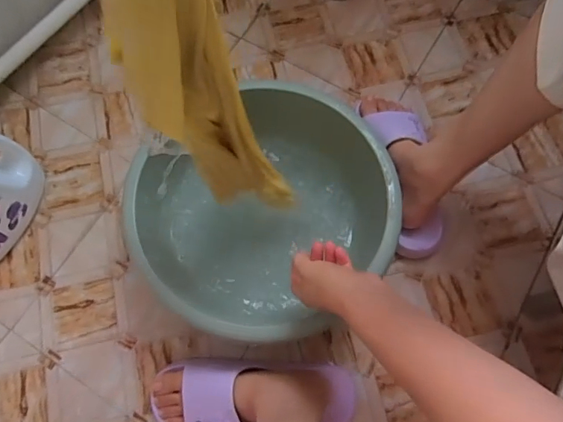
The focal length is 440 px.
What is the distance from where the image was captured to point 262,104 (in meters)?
0.616

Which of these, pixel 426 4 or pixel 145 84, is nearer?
pixel 145 84

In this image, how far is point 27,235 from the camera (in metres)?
0.647

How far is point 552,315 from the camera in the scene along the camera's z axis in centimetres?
61.8

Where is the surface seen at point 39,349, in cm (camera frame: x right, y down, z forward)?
(-33.7, 19.3, 60.0)

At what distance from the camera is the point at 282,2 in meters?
0.798

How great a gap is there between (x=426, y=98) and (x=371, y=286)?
1.500 feet

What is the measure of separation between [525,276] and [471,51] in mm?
387

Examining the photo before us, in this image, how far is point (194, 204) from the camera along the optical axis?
645 mm

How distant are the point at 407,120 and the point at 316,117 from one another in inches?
5.91

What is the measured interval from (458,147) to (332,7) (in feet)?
1.319

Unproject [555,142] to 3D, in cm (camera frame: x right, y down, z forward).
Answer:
(43.5, -10.8, 71.3)

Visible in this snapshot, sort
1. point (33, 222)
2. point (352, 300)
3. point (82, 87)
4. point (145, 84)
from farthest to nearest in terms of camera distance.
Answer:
point (82, 87)
point (33, 222)
point (352, 300)
point (145, 84)

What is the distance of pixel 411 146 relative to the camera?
1.986ft

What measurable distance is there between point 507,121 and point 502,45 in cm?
35.1

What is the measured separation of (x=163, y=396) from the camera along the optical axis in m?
0.561

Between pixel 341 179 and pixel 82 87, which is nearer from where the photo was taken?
pixel 341 179

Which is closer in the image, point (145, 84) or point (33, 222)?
point (145, 84)

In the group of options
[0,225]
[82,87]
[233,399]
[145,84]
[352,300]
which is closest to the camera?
[145,84]

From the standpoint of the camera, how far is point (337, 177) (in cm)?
65.5

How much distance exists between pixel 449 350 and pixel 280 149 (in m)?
0.394

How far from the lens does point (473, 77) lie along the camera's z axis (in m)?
0.753

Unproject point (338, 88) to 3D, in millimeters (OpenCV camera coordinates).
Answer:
(97, -208, 748)
